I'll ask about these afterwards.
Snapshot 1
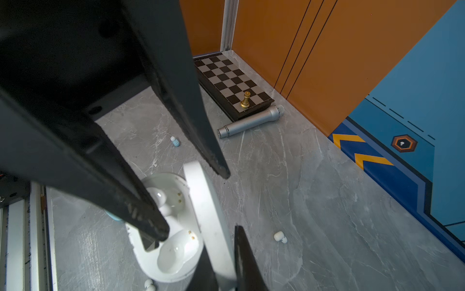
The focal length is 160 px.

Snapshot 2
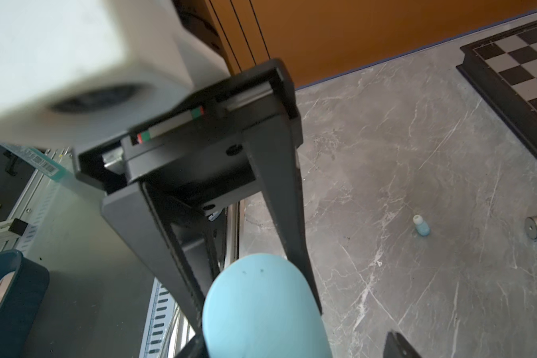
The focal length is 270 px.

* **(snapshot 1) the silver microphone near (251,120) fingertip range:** 412 millimetres.
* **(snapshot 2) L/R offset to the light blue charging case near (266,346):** Left: 9 millimetres.
